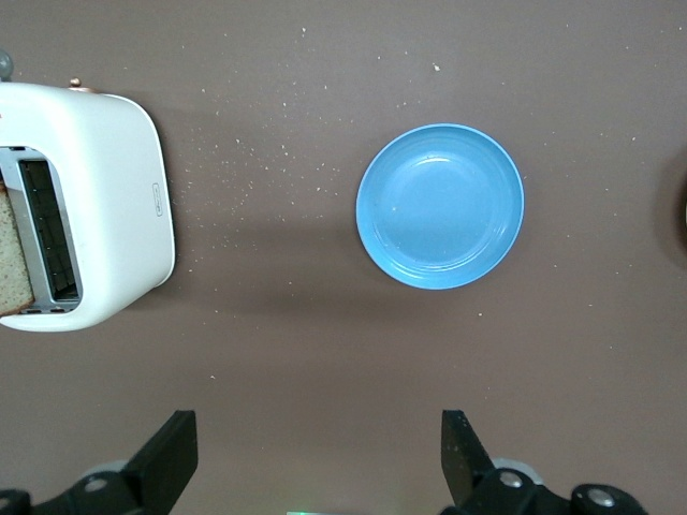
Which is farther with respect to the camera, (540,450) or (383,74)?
(540,450)

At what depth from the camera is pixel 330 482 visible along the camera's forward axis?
0.638m

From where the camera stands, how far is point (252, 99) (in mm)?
482

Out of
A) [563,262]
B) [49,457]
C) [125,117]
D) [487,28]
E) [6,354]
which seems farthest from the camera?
[49,457]

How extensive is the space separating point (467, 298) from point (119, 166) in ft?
1.416

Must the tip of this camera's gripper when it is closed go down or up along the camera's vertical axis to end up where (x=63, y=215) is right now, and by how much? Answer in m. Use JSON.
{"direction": "up", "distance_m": 0.103}

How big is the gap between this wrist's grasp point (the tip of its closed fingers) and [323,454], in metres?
0.513

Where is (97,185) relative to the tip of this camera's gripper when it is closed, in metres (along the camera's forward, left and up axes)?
(0.199, 0.210, 0.130)

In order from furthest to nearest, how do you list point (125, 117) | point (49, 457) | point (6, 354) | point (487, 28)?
1. point (49, 457)
2. point (6, 354)
3. point (487, 28)
4. point (125, 117)

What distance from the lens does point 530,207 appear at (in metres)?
0.516

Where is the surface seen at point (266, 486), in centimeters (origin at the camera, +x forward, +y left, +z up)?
(64.1, 12.5, -34.9)

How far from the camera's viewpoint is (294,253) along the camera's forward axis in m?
0.535

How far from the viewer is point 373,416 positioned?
1.980 feet

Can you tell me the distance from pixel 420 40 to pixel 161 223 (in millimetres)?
361

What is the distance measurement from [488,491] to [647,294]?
0.579 metres

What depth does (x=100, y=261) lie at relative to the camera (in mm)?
374

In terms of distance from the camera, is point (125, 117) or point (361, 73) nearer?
point (125, 117)

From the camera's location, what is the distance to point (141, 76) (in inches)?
18.72

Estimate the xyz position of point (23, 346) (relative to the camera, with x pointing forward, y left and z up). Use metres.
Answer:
(0.573, 0.451, -0.117)

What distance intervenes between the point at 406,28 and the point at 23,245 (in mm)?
442

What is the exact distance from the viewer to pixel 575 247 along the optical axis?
1.740 ft

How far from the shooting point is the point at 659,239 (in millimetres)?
527

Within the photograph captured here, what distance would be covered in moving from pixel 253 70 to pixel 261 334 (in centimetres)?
33.2

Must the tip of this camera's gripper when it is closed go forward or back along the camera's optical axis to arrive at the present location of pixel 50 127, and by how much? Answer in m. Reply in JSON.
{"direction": "forward", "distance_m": 0.172}

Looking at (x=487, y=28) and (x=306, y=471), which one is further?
(x=306, y=471)

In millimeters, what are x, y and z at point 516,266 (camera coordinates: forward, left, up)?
(538, -220, -6)

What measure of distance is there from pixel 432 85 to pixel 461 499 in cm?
45.4
